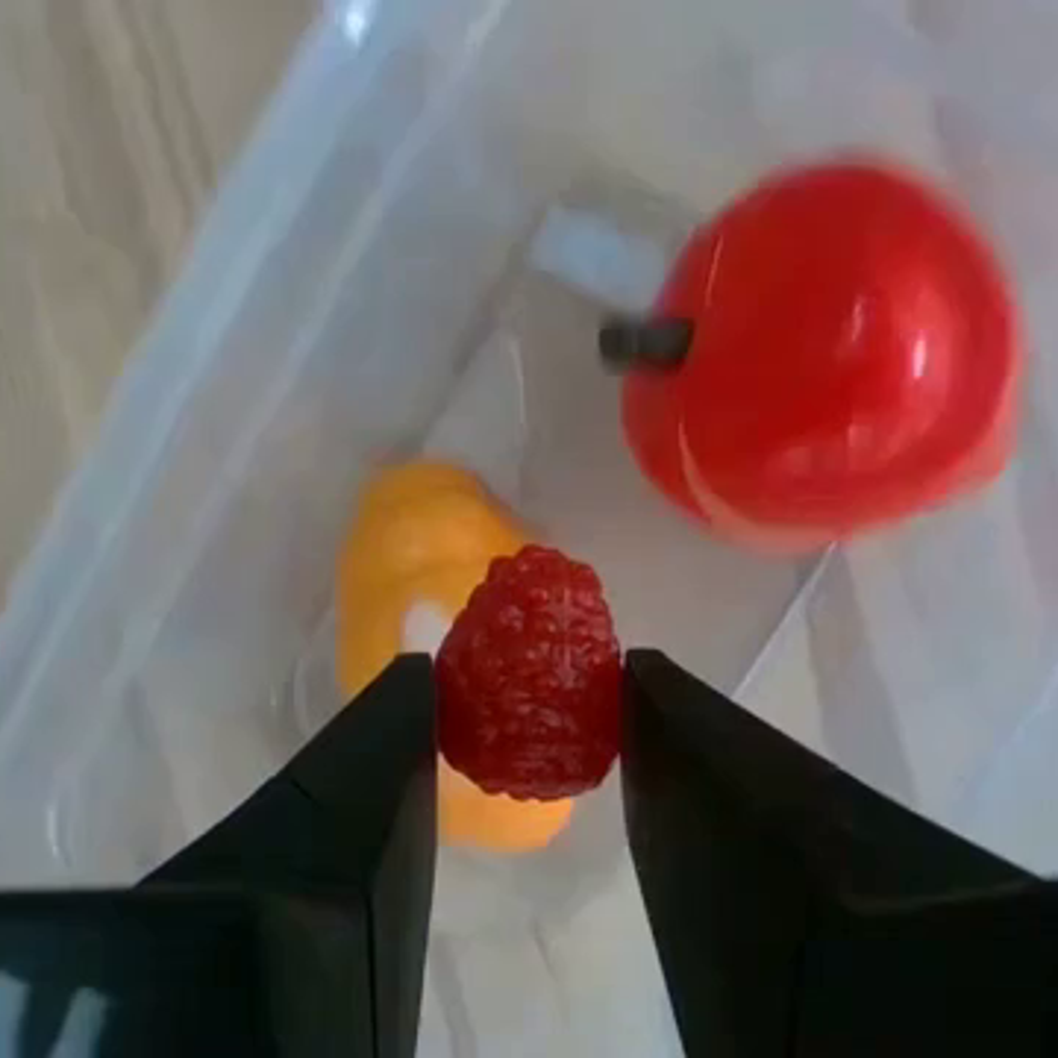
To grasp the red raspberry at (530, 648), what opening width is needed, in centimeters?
2.0
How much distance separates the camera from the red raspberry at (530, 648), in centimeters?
10.1
